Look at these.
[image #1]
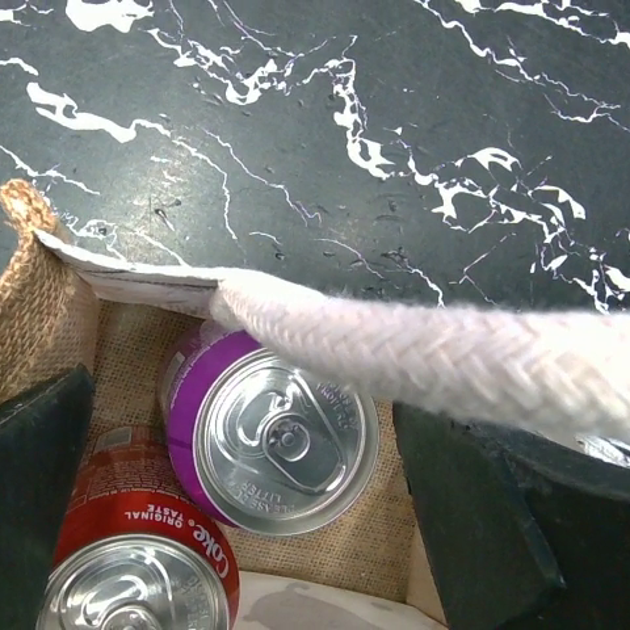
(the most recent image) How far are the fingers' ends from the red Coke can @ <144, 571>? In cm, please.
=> 5.6 cm
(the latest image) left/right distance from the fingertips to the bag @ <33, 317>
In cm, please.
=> Left by 4.4 cm
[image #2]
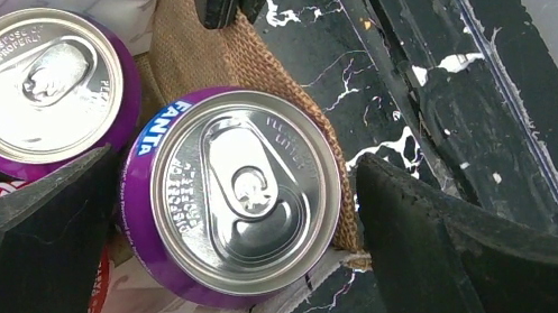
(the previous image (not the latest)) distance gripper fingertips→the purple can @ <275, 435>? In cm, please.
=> 1.8 cm
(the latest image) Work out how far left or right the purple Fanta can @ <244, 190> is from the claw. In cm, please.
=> Right by 0.3 cm
